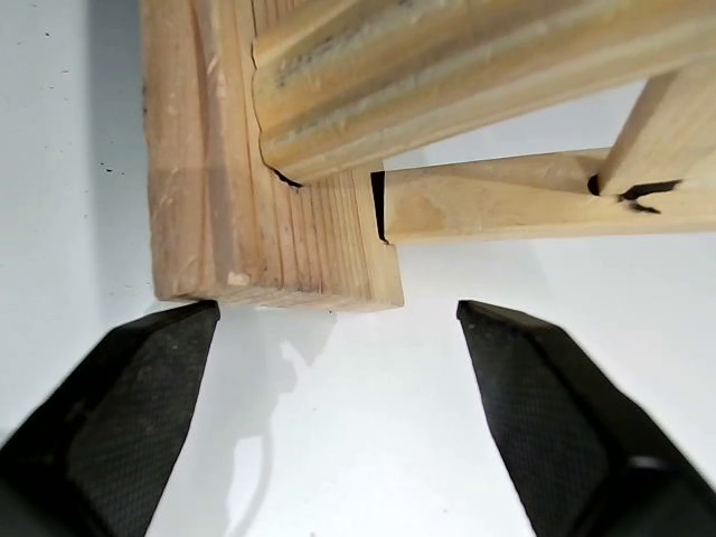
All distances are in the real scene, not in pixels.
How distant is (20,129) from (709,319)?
0.468 meters

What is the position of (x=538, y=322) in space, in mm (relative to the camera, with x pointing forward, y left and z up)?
(73, -40, -7)

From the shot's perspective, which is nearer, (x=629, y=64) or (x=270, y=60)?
(x=629, y=64)

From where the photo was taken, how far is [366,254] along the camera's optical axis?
0.474 ft

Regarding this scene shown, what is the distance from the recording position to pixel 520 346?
70mm

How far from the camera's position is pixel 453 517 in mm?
169

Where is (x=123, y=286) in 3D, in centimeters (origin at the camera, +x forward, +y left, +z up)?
(17.0, 11.3, 0.1)

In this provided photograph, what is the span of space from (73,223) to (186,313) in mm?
142

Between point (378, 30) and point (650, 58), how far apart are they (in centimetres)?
4.8

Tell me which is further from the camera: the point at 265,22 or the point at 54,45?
the point at 54,45

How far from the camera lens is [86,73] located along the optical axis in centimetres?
20.0

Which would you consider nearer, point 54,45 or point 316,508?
point 316,508

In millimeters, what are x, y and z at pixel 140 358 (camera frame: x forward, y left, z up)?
(65, 40, -13)

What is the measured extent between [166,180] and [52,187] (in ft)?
0.501

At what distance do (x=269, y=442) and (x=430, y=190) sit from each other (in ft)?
0.458

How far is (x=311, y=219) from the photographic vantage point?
102mm

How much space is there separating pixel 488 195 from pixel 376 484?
14.4cm

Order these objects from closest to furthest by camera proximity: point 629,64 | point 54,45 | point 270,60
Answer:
point 629,64 < point 270,60 < point 54,45

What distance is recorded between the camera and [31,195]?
173 millimetres

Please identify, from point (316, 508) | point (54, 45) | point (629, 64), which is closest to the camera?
point (629, 64)

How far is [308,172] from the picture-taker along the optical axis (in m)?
0.089

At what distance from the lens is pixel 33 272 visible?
163 millimetres

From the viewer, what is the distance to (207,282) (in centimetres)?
7.7
